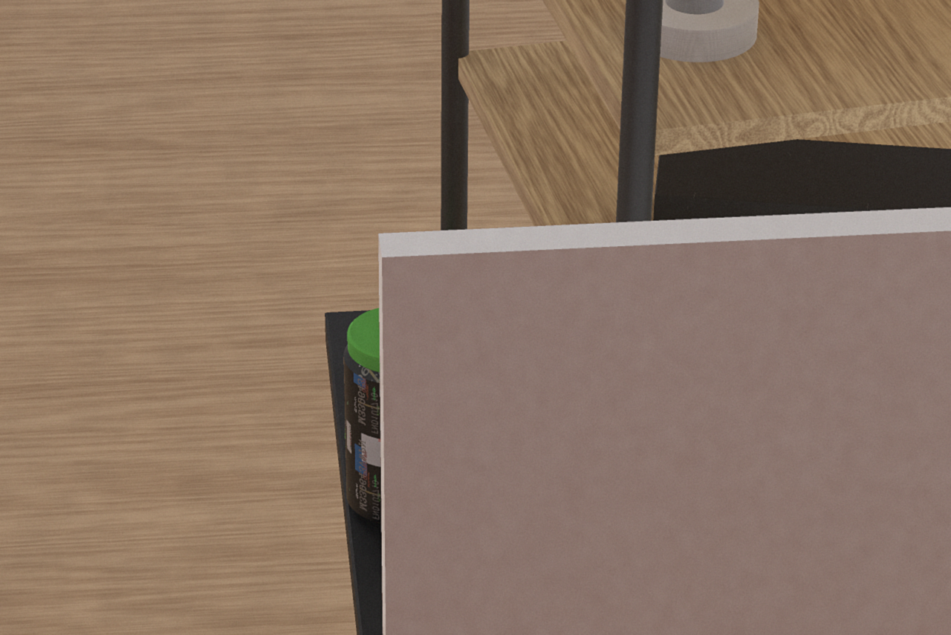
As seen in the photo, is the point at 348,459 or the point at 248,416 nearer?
the point at 348,459

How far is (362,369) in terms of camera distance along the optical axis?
1807mm

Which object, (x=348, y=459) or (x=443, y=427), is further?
(x=348, y=459)

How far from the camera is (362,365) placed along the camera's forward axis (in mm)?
1804

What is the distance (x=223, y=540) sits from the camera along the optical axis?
2.982m

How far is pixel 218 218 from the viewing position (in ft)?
11.706

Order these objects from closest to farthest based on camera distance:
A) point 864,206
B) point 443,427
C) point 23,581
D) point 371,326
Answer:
point 443,427 < point 864,206 < point 371,326 < point 23,581

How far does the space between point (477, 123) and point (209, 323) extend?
62.4 centimetres

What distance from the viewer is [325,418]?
3.181 metres

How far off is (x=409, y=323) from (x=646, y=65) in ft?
0.770

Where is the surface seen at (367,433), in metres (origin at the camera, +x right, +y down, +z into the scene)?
(-0.074, 0.079, 1.827)

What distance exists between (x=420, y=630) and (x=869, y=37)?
430 mm

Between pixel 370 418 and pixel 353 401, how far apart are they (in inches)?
0.69

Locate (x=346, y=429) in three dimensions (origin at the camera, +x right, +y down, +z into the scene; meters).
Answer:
(-0.089, 0.077, 1.850)

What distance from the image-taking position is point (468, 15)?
175.7cm

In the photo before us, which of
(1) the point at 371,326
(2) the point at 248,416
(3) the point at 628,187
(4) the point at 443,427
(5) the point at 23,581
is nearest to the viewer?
(4) the point at 443,427

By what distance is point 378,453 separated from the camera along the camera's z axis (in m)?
1.833

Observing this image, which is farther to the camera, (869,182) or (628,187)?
(869,182)

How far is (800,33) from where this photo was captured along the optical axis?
1465 millimetres

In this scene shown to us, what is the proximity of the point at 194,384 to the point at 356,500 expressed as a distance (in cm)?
139.5

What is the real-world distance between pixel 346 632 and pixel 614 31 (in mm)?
1486

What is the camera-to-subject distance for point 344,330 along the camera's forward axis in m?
2.080

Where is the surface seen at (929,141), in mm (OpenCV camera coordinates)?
(286, -111, 1680)
